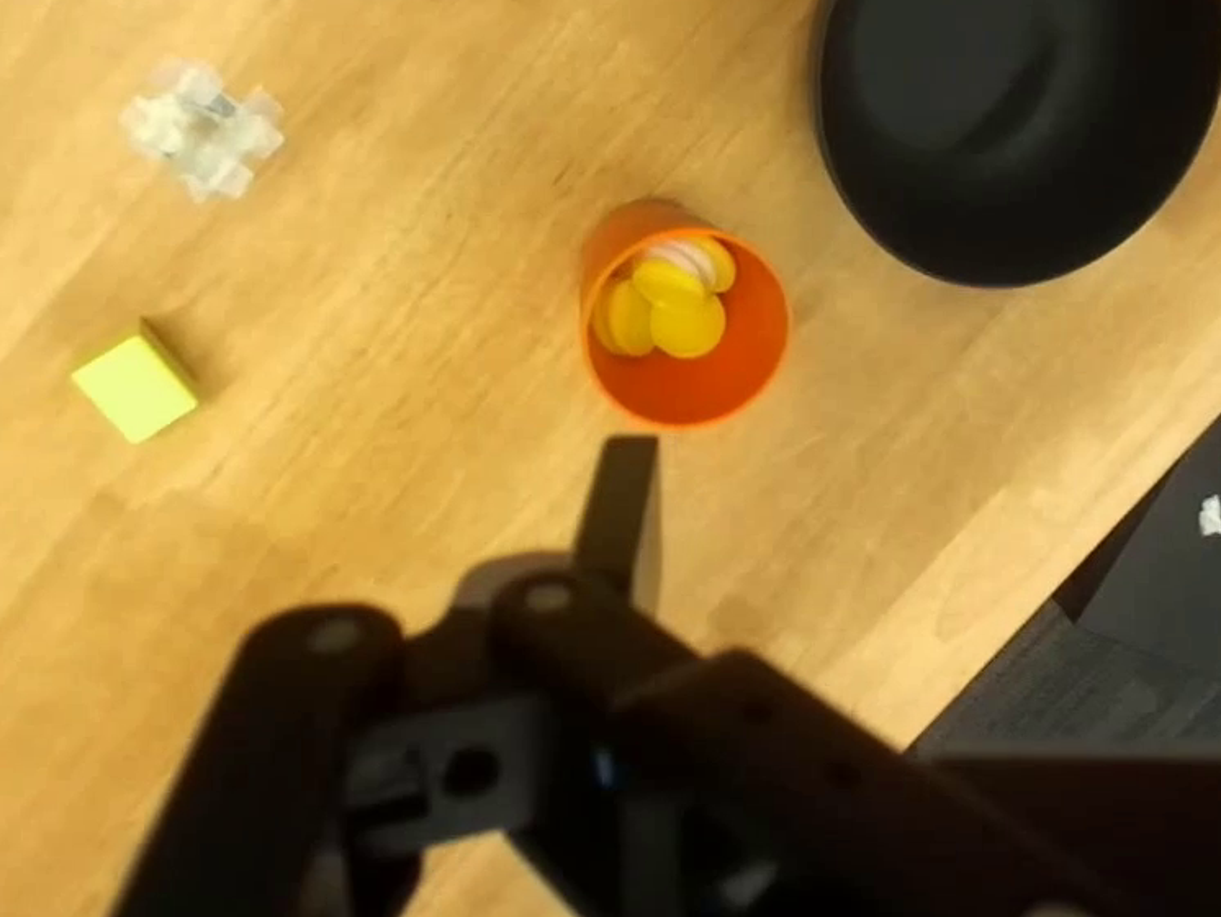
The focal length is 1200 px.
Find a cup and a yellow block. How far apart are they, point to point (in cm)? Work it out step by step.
Cup: at (747, 367), depth ≈ 45.6 cm
Yellow block: at (136, 387), depth ≈ 44.3 cm
Difference in the image plane ≈ 22.5 cm
Depth difference = 45.6 - 44.3 = 1.3 cm
Distance = √(difference in the image plane² + depth difference²) = √(22.5² + 1.3²) = 22.5 cm
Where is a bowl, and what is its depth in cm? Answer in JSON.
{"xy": [1010, 56], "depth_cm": 51.2}
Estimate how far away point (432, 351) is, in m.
0.495
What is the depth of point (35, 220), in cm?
43.9
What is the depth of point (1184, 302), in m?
0.578
